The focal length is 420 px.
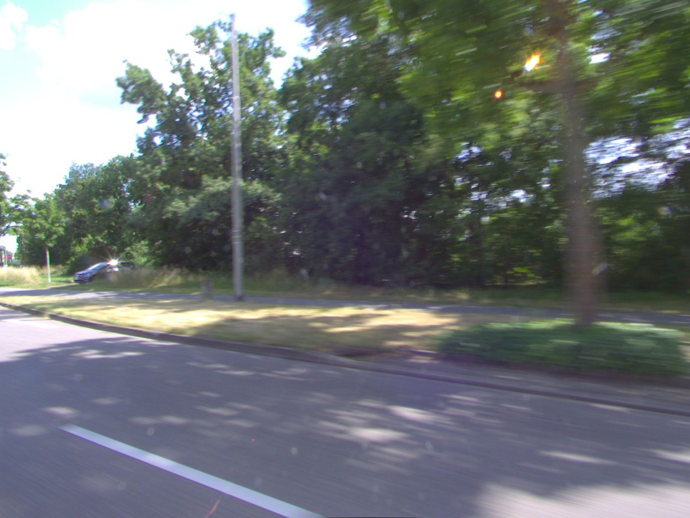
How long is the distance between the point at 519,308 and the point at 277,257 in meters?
17.3

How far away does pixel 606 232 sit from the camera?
13700mm

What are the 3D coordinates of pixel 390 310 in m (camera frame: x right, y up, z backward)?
(1.26, -1.36, -11.56)

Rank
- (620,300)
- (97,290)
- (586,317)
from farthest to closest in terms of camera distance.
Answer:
(97,290) → (620,300) → (586,317)

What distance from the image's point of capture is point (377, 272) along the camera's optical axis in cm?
1806

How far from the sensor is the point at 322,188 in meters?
19.4

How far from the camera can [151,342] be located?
9194 mm

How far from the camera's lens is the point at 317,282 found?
69.0 ft

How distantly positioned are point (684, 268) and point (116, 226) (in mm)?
54709

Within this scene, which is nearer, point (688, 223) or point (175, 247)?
point (688, 223)

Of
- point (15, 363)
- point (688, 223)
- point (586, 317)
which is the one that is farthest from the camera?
point (688, 223)

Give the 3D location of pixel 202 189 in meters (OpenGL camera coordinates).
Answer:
(-8.68, 4.09, -26.58)

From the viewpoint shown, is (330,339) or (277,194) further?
(277,194)

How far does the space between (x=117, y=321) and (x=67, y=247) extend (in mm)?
68168

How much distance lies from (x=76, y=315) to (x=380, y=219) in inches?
446

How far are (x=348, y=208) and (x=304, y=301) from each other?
4.39 metres

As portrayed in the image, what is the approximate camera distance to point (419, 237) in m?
18.4

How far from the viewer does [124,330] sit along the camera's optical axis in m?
10.7

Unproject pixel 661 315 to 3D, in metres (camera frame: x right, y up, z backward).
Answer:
(7.47, -1.29, -9.58)

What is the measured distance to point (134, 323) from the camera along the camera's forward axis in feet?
35.2

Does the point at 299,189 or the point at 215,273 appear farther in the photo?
the point at 215,273

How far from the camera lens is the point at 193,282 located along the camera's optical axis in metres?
23.8

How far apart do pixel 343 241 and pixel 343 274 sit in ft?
6.80
